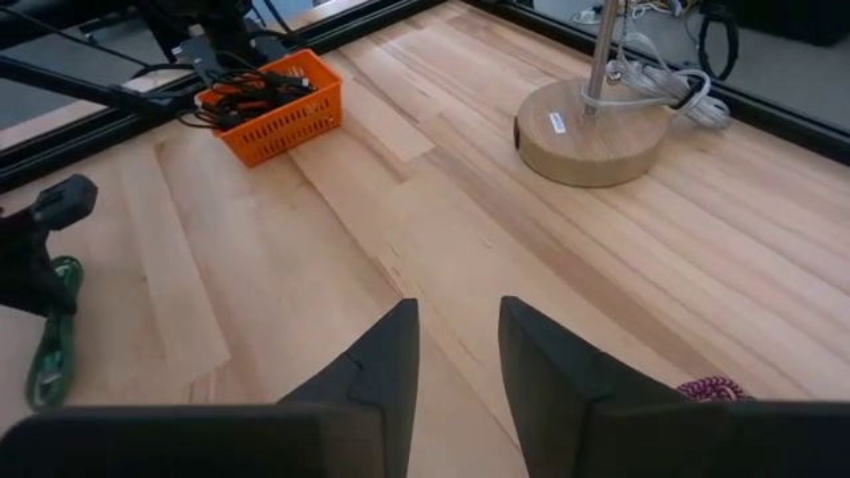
| jaw tip to the orange basket located at (263, 137) distance | 430 mm. |
